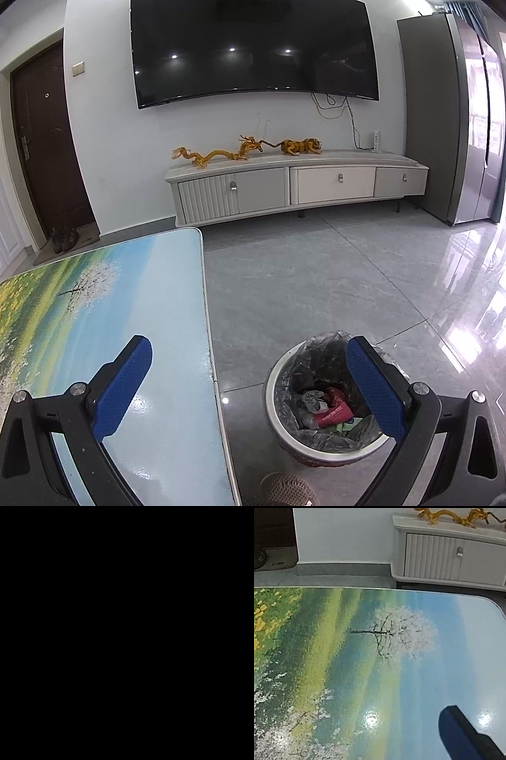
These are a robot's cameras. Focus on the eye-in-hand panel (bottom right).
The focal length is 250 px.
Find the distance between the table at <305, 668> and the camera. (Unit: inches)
I'd say 11 in.
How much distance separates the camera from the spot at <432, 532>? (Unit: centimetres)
Approximately 110 cm.
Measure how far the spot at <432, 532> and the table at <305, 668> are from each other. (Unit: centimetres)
It's about 102 cm.
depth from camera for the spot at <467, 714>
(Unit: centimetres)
Depth: 25 cm.
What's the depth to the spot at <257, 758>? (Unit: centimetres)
That's 19 cm.
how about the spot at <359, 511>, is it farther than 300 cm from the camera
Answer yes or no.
no
